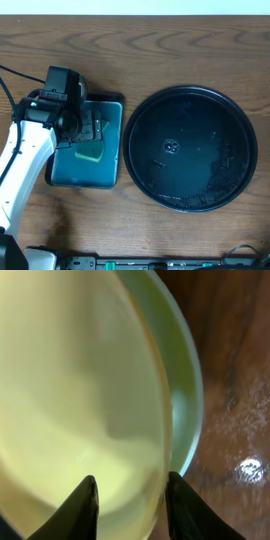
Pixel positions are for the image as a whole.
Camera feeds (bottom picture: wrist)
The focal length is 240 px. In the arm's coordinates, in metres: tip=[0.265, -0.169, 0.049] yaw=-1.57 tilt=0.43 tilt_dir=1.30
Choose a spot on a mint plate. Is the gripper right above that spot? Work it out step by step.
Mint plate: pixel (189, 398)
Spot straight below the gripper: (161, 439)
Offset right in the image ≈ 0.013 m
Offset up in the image ≈ 0.026 m
Image right, in the arm's axes = (cos(yaw), sin(yaw)) = (cos(-1.57), sin(-1.57)) = (0.001, -1.000)
Image up, in the arm's axes = (-sin(yaw), cos(yaw)) = (1.000, 0.001)
Move = offset right × image right + offset up × image up = 0.013 × (0.001, -1.000) + 0.026 × (1.000, 0.001) = (0.026, -0.013) m
New position = tip + move = (0.265, -0.169) + (0.026, -0.013) = (0.291, -0.182) m
Length of the move = √(0.026² + (-0.013)²) = 0.029 m
Lined up (within 0.02 m)? 0.029 ≥ 0.02, so no
